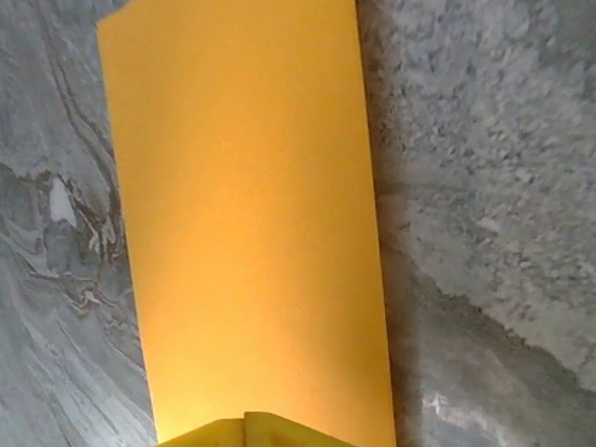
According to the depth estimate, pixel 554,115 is 8.2 cm from the camera.
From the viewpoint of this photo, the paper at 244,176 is 12.5 cm away.
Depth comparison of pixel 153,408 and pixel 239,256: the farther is pixel 153,408.
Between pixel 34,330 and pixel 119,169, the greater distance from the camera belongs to pixel 34,330.
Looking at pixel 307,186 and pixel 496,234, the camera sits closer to pixel 496,234.
